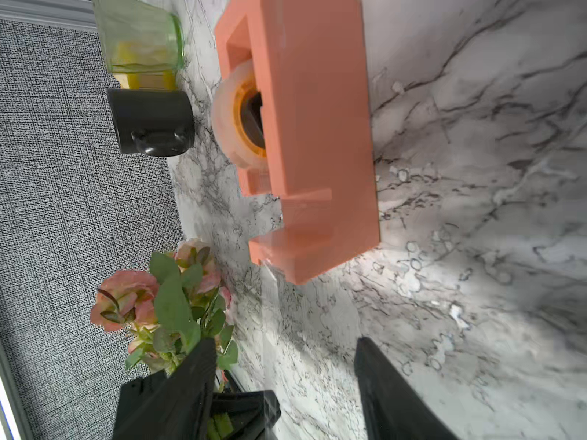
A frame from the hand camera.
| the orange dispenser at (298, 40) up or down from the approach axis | up |
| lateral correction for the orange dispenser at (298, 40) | 0.4 centimeters to the right |
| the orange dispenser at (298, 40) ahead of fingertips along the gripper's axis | 5.5 centimeters |
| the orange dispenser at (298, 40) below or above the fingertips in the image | above |
